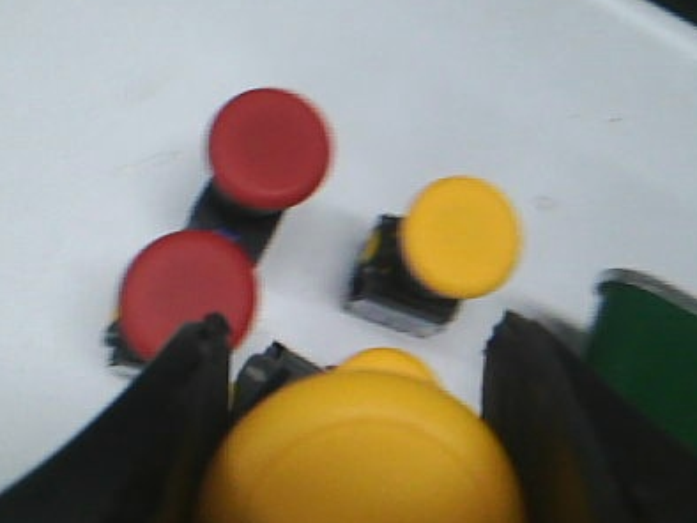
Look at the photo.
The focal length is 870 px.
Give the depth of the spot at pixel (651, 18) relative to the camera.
about 38.7 centimeters

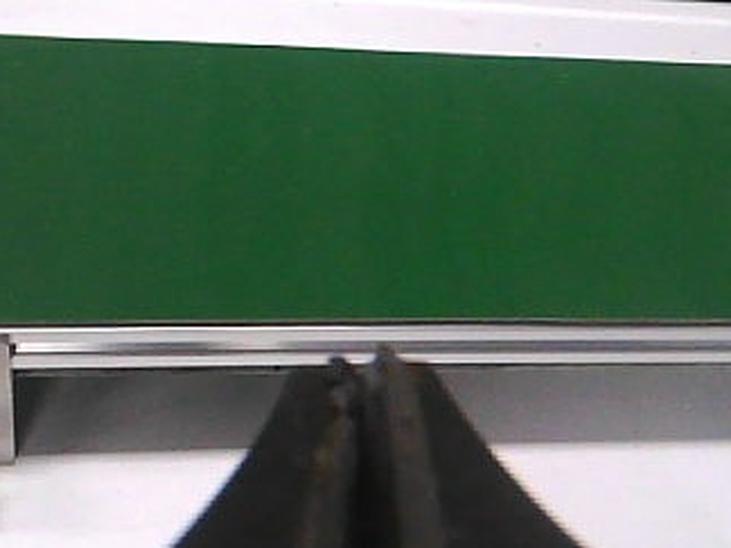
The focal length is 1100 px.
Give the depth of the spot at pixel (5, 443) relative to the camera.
about 38.2 centimeters

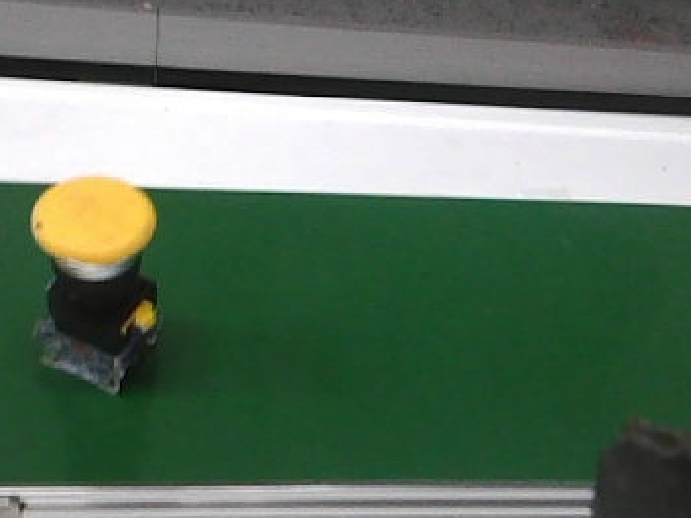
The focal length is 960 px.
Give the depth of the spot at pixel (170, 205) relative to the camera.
about 41.0 centimeters

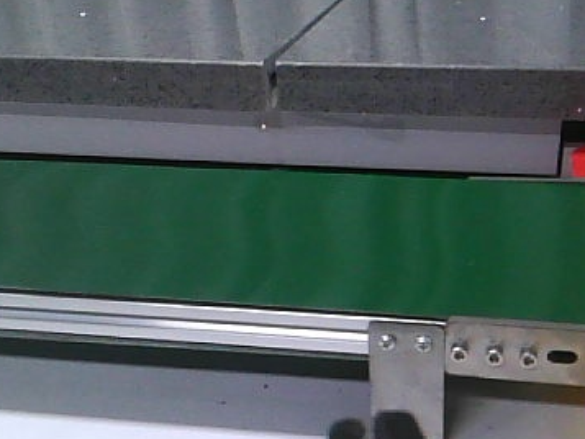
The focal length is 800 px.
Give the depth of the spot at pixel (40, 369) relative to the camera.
about 44.8 centimeters

